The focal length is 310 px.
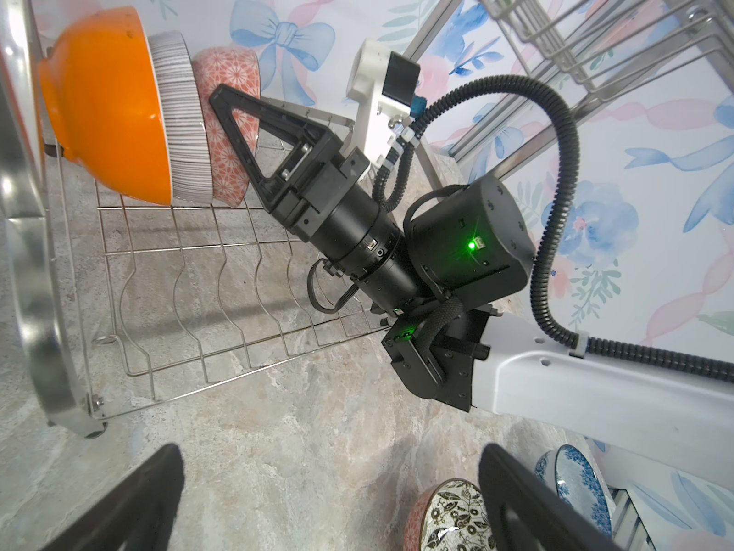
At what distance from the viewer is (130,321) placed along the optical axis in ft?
0.780

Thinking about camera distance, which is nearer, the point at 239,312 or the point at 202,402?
the point at 202,402

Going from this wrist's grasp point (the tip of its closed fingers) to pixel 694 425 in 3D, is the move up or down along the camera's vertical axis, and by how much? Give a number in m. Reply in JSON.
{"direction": "down", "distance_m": 0.021}

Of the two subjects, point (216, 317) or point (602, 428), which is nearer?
point (602, 428)

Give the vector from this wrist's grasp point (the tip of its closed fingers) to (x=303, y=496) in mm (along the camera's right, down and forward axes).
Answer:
(-47, 133, 177)

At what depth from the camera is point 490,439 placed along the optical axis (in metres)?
0.451

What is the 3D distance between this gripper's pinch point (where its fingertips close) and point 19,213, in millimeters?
143

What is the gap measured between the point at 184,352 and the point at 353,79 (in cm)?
24.8

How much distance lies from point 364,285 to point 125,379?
0.200m

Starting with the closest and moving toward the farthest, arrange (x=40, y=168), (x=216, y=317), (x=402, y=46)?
(x=40, y=168) → (x=216, y=317) → (x=402, y=46)

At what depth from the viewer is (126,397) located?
21.7cm

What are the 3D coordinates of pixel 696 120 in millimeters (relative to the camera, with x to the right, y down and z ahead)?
(499, -221, 535)

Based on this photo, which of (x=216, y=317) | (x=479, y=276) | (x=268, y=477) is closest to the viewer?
(x=479, y=276)

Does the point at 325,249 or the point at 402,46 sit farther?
the point at 402,46

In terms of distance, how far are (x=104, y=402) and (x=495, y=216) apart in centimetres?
29.6

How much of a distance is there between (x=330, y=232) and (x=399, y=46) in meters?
0.417

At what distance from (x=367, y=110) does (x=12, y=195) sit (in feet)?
0.649

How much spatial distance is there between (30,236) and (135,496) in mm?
108

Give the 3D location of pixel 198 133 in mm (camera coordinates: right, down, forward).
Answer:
(-112, -87, 194)

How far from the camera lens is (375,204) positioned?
23.2 centimetres

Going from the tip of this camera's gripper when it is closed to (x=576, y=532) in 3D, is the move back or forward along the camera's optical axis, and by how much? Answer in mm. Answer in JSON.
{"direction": "back", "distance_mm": 26}

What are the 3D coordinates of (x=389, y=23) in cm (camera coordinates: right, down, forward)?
(3.0, -34.0, 45.8)

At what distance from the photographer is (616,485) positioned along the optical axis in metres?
0.630

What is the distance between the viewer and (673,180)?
21.83 inches

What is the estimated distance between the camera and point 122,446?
0.673ft

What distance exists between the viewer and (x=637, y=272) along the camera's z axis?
0.592 meters

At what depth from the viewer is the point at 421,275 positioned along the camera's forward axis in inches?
8.83
